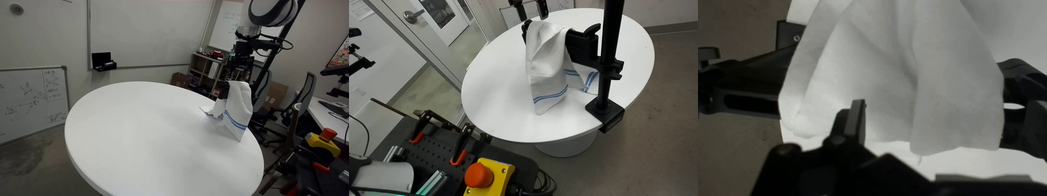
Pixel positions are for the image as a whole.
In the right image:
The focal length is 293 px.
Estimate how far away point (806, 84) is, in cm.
19.0
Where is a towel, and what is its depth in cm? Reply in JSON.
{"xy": [889, 53], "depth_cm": 19.7}
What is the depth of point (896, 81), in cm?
18.6
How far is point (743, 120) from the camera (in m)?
1.359
